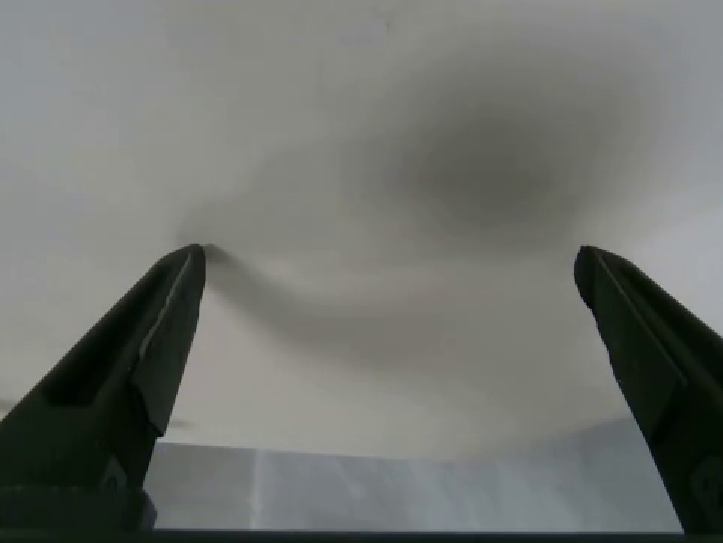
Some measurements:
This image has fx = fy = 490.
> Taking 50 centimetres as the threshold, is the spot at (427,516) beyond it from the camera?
Yes
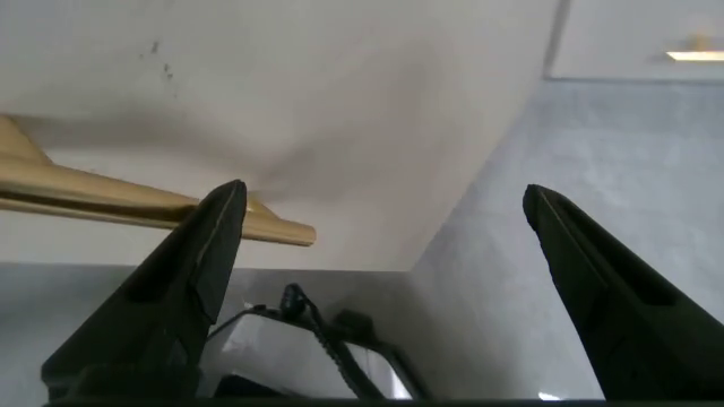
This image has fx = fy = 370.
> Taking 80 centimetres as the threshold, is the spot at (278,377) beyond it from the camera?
No
